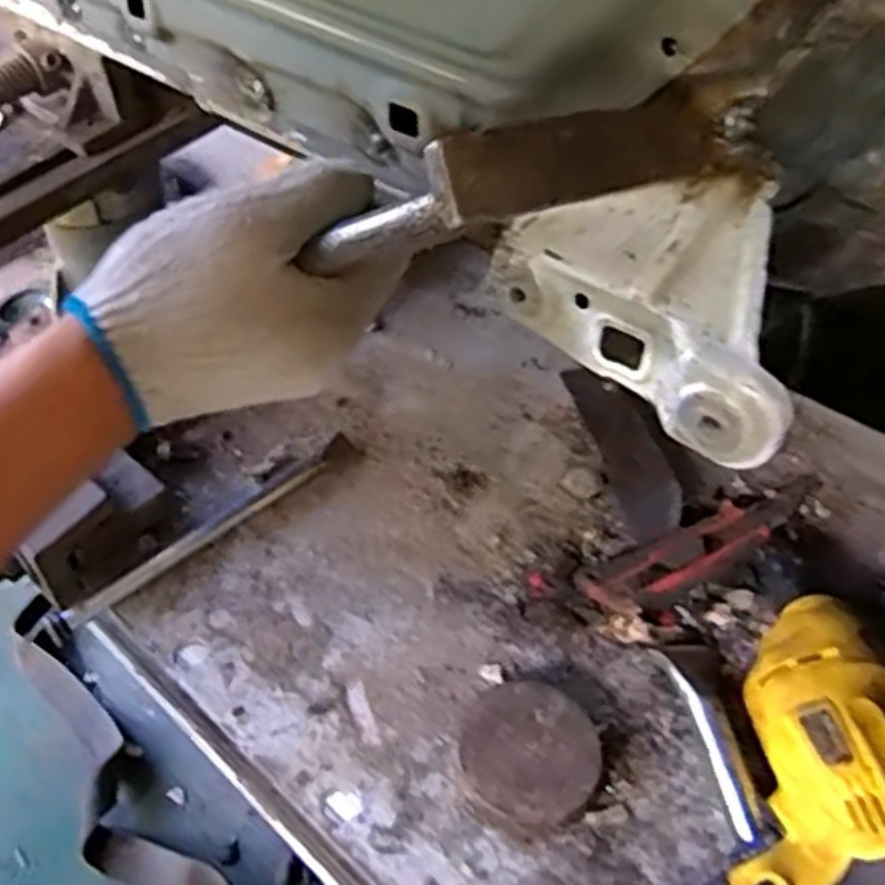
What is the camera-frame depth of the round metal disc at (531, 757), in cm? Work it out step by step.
Edge pixels: (531, 679), (531, 833)
Actual span across the line of sight ≈ 9.1 cm
Apparent span = 833 - 679 = 154 px
Focal length ≈ 970 px
Depth = focal length × actual span / apparent span = 970 × 9.1 / 154 = 57.3 cm
